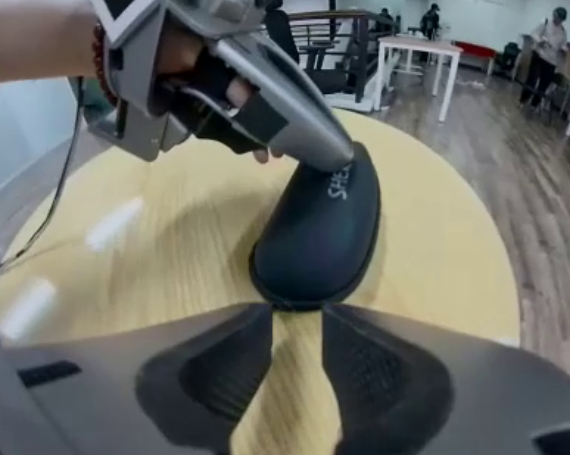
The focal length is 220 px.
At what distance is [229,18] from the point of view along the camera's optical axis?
0.08 meters

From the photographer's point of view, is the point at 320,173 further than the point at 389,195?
No

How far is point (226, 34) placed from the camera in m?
0.08

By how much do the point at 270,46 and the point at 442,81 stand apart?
451.7 centimetres

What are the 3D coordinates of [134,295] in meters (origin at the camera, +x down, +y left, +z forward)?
(0.056, 0.117, 0.157)

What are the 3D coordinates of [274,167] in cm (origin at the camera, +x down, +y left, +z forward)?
(-7.0, 1.2, 25.0)

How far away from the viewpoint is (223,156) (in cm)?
27.9

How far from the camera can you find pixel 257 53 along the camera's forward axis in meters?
0.09

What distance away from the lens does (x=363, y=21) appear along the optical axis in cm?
139.7

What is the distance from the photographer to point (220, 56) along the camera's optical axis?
79 mm

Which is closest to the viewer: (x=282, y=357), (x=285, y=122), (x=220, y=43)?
(x=220, y=43)

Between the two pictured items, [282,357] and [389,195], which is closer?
[282,357]

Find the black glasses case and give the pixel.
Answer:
(320, 230)

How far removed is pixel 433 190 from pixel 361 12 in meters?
2.21

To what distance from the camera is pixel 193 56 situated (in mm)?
88

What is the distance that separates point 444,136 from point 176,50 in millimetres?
2263

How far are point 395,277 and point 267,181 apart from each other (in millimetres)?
154

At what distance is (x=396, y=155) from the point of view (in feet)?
0.81
